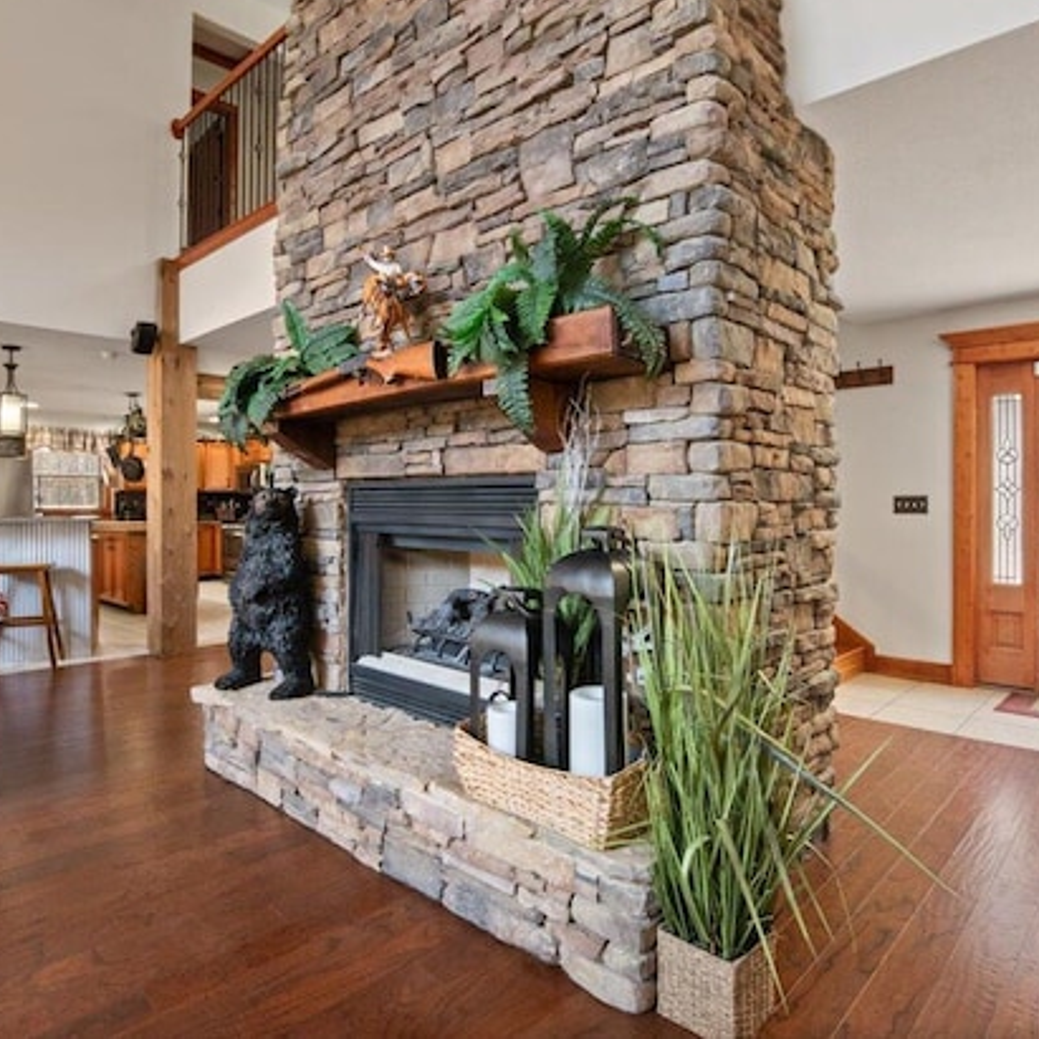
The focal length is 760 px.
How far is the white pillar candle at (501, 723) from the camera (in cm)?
202.0
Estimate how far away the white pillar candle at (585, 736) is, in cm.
185.7
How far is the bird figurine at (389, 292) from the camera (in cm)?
263.9
